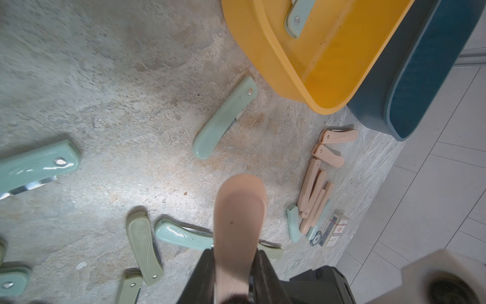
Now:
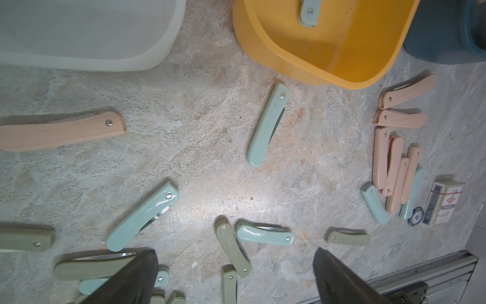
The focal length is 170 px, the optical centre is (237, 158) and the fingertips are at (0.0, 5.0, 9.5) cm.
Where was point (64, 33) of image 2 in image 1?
out of view
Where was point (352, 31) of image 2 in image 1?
[321, 63]
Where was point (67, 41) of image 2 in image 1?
out of view
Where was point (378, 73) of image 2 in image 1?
[335, 107]
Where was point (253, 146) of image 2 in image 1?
[204, 134]
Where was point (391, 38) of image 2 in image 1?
[351, 81]
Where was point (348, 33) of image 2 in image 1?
[317, 63]
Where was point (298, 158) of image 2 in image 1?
[245, 163]
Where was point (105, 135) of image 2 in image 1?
out of view
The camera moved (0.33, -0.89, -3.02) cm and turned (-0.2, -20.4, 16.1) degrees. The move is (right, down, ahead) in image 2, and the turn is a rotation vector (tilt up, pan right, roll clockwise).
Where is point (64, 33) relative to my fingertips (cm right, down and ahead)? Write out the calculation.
Same point in image 1: out of view, so can't triangulate
Estimated depth ≈ 14.0 cm
Right of the camera ≈ -14.2 cm
Down from the camera ≈ -9.7 cm
From the fingertips = (right, down, depth) - fingertips = (-14.2, -9.7, 14.0) - (0.0, 5.0, 9.5) = (-14.2, -14.7, 4.5) cm
Would the fingertips close on that exact spot? no
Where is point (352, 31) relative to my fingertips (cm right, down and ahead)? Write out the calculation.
Same point in image 1: (321, 63)
Lens distortion: small, but non-square pixels can throw off triangulation
Estimated depth ≈ 20.4 cm
Right of the camera ≈ 13.9 cm
Down from the camera ≈ -14.3 cm
From the fingertips = (right, down, depth) - fingertips = (13.9, -14.3, 20.4) - (0.0, 5.0, 9.5) = (13.9, -19.3, 10.9) cm
Would the fingertips close on that exact spot? no
